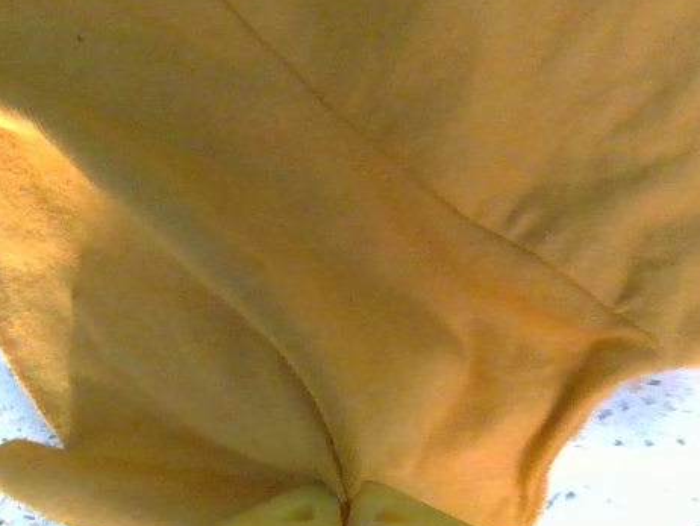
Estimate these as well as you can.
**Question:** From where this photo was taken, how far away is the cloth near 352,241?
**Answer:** Roughly 112 mm

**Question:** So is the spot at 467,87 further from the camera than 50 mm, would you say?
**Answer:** Yes

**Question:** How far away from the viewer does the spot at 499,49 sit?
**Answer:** Roughly 111 mm

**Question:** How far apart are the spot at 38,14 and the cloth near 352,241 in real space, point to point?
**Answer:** Roughly 68 mm

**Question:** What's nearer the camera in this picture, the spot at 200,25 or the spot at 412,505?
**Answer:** The spot at 412,505

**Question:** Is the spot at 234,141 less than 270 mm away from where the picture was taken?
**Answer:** Yes

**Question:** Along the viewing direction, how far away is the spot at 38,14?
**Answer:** Roughly 103 mm

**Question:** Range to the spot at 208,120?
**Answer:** Roughly 109 mm

